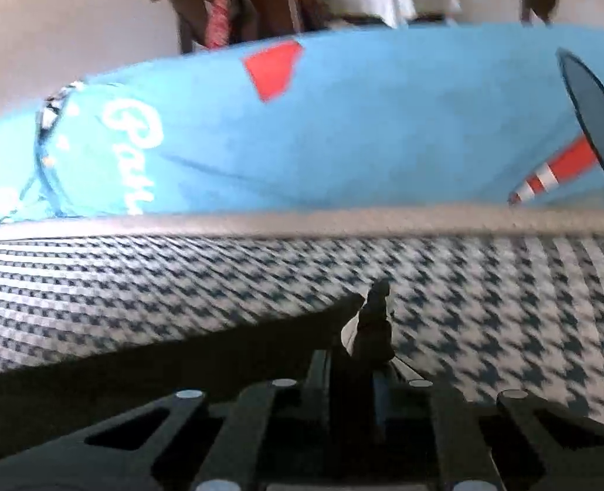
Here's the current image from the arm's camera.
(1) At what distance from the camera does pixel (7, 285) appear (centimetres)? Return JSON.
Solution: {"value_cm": 41.9}
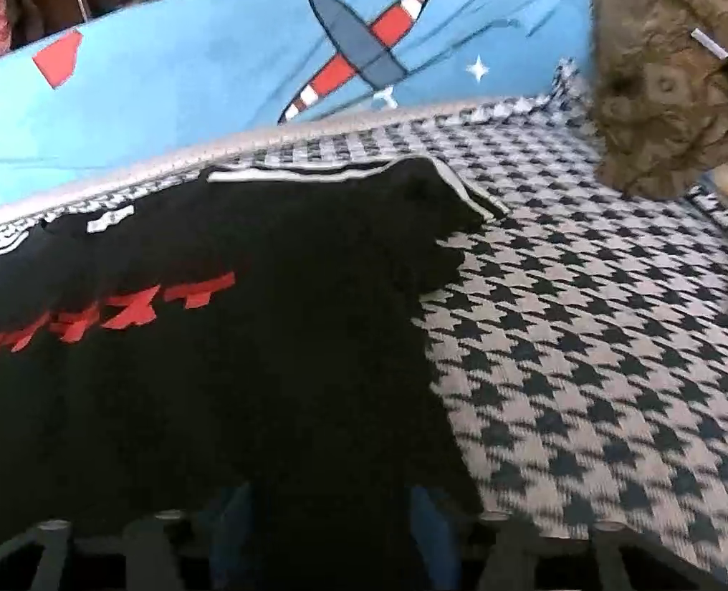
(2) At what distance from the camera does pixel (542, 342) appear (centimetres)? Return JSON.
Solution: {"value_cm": 25.1}
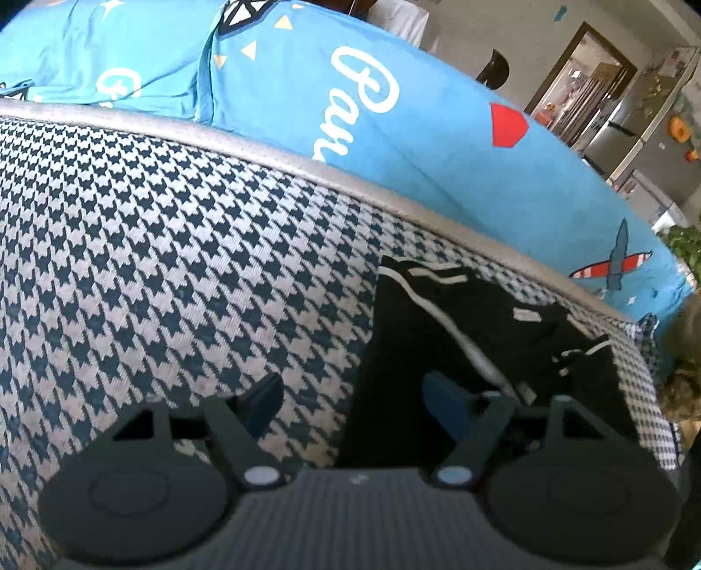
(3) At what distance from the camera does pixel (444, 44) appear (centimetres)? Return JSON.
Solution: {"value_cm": 261.0}
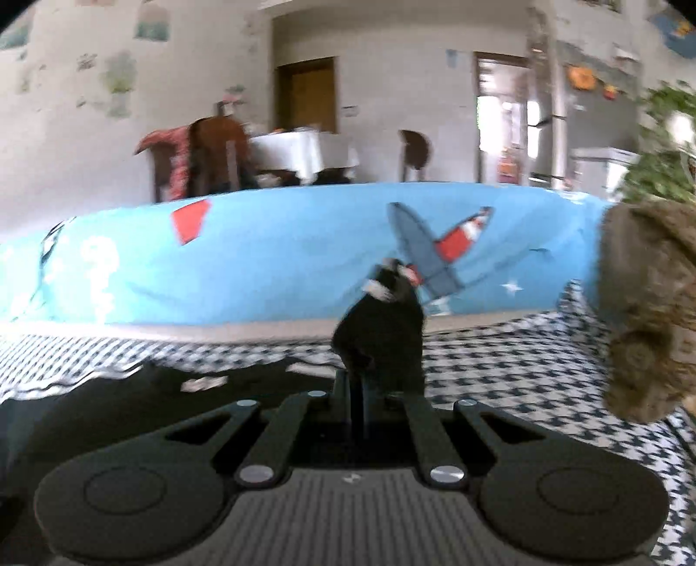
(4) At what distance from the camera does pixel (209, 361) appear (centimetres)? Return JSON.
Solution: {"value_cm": 33.4}
